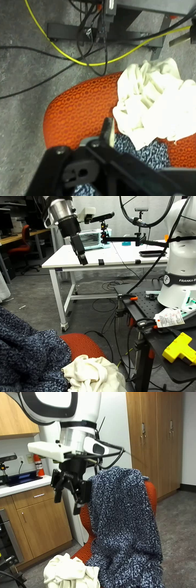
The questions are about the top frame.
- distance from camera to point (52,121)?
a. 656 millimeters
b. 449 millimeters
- a
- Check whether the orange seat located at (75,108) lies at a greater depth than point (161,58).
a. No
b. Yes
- a
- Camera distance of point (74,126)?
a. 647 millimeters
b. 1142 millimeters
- a
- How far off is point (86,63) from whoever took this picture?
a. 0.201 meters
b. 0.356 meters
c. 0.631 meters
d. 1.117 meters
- d
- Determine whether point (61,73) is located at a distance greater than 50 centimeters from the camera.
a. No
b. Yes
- b
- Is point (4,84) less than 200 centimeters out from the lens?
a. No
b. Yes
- b
